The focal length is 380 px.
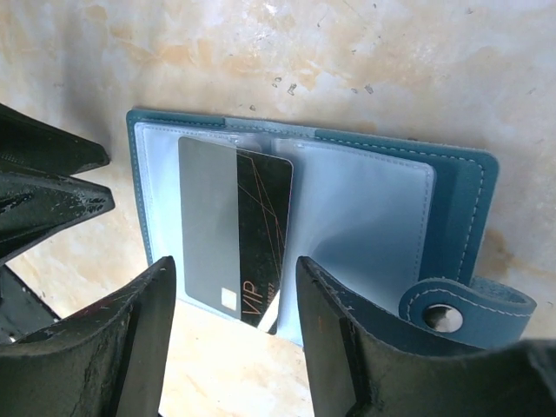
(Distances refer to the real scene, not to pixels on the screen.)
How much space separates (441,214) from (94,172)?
186 millimetres

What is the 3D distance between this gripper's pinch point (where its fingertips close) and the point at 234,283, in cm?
3.0

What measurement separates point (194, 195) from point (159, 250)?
0.048 m

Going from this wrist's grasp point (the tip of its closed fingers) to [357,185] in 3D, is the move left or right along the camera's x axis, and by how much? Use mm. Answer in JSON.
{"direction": "right", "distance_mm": 43}

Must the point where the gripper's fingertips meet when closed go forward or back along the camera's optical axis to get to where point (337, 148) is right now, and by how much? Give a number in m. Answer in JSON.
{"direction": "back", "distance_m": 0.018}

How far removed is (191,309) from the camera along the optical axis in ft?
0.713

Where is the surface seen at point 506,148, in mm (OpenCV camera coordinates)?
(69, -18, 120)

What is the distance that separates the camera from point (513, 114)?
116 mm

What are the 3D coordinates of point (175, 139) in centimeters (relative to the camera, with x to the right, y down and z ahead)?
(-4.5, -3.0, 16.0)

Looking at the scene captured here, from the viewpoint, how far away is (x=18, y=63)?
211mm

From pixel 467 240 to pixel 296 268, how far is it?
0.061 m

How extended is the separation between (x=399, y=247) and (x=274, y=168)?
5.1 centimetres

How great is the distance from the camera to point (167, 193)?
174 millimetres

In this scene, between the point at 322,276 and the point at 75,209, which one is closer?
the point at 322,276

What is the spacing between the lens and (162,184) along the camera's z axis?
174 millimetres

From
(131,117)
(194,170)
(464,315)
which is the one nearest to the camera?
(464,315)

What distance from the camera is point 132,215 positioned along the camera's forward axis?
212 millimetres

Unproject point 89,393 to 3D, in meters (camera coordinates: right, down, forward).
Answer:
(-0.031, 0.031, 0.059)

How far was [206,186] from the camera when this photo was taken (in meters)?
0.160

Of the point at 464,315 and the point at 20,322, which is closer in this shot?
the point at 464,315

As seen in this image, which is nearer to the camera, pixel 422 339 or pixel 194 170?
pixel 422 339

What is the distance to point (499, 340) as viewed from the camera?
0.108 meters

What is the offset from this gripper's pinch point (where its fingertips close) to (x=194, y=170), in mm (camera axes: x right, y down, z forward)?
(-20, -38, 12)

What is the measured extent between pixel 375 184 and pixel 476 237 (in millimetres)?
34

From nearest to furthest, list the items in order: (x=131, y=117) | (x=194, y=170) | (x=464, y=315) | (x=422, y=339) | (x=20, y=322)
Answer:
1. (x=422, y=339)
2. (x=464, y=315)
3. (x=194, y=170)
4. (x=131, y=117)
5. (x=20, y=322)

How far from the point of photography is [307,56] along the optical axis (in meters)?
0.136

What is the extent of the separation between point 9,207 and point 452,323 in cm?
17.1
